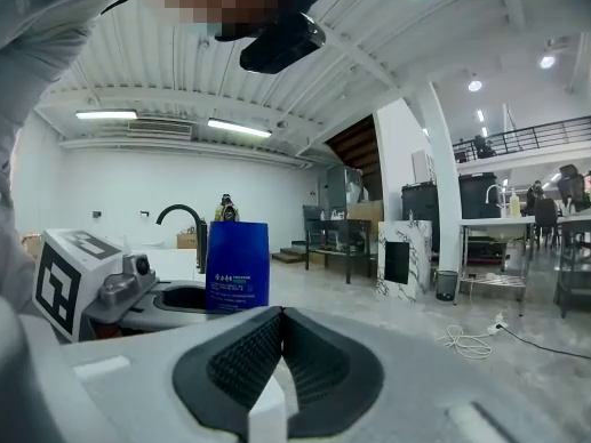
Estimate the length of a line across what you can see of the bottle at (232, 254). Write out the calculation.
Physical size ≈ 5.2 cm
Edge pixels: (207, 254), (269, 254)
Apparent size = 269 - 207 = 62 px
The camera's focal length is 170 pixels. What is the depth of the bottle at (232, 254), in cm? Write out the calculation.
Distance = focal length · physical size / apparent size = 170 · 5.2 / 62 = 14.3 cm
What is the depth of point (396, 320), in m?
1.108
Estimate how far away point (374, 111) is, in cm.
231.0
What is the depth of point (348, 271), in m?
2.090
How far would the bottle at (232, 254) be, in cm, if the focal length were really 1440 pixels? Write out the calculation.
Distance = focal length · physical size / apparent size = 1440 · 5.2 / 62 = 120.8 cm
